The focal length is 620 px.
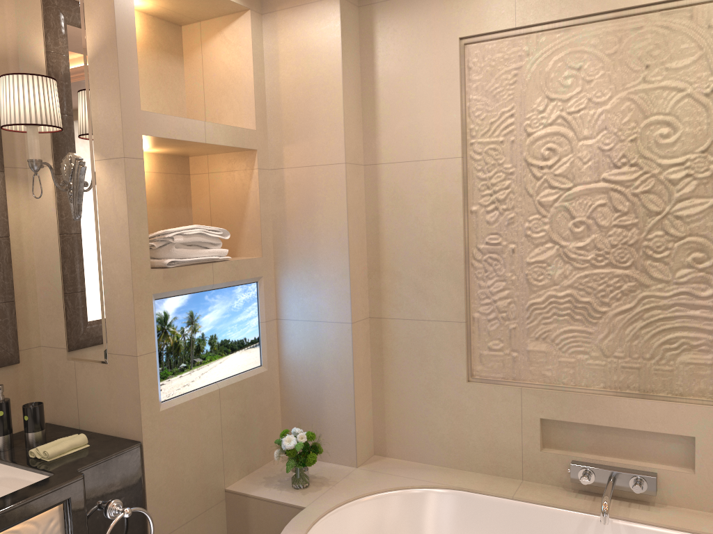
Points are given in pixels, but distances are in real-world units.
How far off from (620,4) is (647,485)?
162 centimetres

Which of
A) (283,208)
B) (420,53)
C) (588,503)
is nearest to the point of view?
(588,503)

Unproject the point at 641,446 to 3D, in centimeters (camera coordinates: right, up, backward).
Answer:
(101, -63, -218)

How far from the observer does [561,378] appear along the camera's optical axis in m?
2.28

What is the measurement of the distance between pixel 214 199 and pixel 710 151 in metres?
1.88

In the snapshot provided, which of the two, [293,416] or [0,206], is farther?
[293,416]

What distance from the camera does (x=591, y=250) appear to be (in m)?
2.20

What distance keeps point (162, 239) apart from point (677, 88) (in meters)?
1.79

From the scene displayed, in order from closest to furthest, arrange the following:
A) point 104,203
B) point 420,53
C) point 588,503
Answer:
point 104,203, point 588,503, point 420,53

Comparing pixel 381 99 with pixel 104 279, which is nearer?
pixel 104 279

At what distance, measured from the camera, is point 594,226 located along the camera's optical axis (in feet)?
7.16

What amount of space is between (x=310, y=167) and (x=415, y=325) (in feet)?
2.53

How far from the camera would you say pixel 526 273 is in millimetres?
2306

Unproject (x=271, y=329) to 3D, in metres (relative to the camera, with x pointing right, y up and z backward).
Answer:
(-0.36, -0.27, -2.63)

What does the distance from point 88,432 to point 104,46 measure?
1.29 meters

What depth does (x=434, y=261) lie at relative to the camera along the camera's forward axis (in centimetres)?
245

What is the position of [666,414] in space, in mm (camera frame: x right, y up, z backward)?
(1051, -502, -2096)

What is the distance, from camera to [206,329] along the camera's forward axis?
7.59 feet

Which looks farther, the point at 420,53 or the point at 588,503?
the point at 420,53

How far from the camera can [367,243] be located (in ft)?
8.49

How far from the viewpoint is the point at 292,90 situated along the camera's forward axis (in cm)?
252

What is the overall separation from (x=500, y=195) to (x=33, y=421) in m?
1.80

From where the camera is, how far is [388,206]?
2527 millimetres
